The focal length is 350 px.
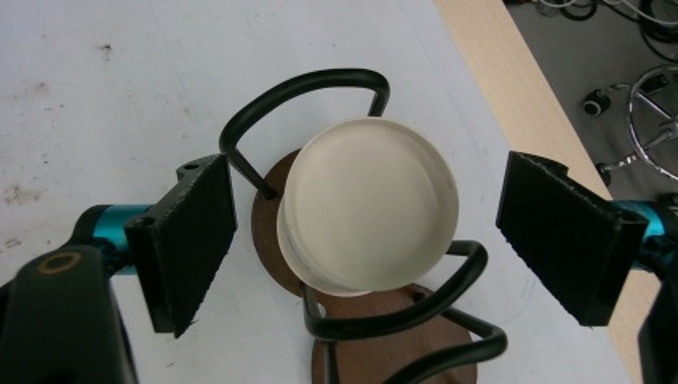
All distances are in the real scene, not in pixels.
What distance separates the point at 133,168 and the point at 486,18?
0.991 ft

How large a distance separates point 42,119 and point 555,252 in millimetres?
302

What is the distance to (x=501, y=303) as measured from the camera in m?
0.238

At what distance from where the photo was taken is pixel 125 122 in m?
0.238

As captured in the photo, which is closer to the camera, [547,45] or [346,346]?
[346,346]

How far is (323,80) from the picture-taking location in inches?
4.74

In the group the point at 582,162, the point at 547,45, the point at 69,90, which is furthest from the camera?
the point at 547,45

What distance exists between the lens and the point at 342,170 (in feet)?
0.353

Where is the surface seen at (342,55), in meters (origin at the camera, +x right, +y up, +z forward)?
(0.004, 0.103, 0.259)

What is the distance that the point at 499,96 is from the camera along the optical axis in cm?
28.1

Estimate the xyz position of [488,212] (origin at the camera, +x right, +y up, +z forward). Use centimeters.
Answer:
(10.8, -1.4, 24.8)

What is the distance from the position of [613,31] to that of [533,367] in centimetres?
128.1

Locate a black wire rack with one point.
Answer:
(322,80)

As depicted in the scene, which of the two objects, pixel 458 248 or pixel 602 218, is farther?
pixel 458 248

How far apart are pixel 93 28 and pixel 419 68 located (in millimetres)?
239

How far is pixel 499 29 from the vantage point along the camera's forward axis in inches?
11.55

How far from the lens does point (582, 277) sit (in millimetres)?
78

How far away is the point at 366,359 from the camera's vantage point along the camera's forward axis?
214mm
